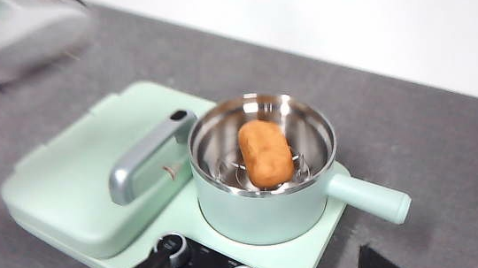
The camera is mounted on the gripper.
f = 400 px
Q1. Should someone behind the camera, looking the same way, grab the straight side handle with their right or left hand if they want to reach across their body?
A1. left

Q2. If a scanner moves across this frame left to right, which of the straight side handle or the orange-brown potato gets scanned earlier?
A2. the orange-brown potato

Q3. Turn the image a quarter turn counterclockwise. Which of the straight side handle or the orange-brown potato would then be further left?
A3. the orange-brown potato

